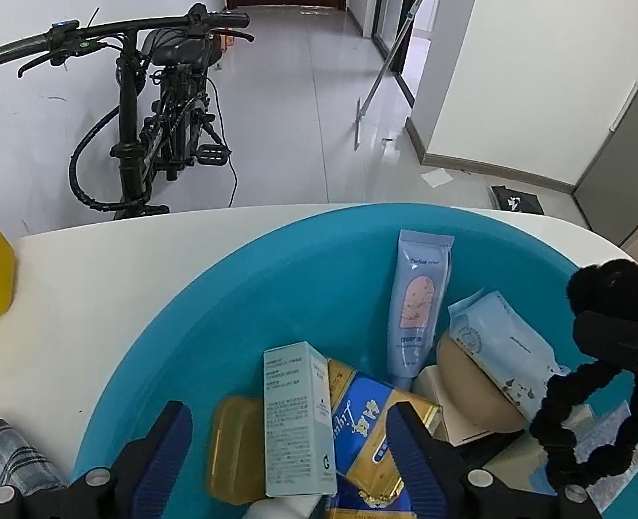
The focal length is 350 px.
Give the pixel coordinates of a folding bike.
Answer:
(152,116)

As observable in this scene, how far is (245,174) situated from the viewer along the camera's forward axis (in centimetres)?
139.0

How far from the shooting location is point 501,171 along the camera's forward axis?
157.6 cm

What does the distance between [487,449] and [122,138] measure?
0.771 metres

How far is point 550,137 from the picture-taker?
4.520ft

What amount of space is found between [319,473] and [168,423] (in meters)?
0.091

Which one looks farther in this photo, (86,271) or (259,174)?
(259,174)

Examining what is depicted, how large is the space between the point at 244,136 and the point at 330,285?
1.515m

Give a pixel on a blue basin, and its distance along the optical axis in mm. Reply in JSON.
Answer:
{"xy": [198, 340], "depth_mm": 145}

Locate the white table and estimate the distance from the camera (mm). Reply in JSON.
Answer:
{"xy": [72, 294], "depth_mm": 241}

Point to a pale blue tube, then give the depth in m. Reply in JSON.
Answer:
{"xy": [419, 312], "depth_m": 0.203}

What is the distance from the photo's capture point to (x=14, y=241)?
0.269m

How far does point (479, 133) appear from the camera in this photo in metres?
1.431

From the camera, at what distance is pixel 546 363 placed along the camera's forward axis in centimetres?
16.0

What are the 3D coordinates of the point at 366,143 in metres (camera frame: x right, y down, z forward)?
(0.229, -0.548, 1.596)

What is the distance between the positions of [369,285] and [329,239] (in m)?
0.040

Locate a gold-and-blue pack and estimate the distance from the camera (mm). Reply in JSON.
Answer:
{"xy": [376, 444], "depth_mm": 167}

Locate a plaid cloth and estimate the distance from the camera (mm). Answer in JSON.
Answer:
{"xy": [3, 461], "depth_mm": 137}

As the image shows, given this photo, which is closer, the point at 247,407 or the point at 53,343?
the point at 247,407

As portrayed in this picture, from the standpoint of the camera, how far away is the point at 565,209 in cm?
155.8

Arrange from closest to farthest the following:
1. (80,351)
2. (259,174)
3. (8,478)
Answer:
(8,478)
(80,351)
(259,174)

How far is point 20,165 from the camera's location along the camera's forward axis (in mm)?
617

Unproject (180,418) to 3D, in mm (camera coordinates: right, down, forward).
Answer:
(-40, 46, 90)
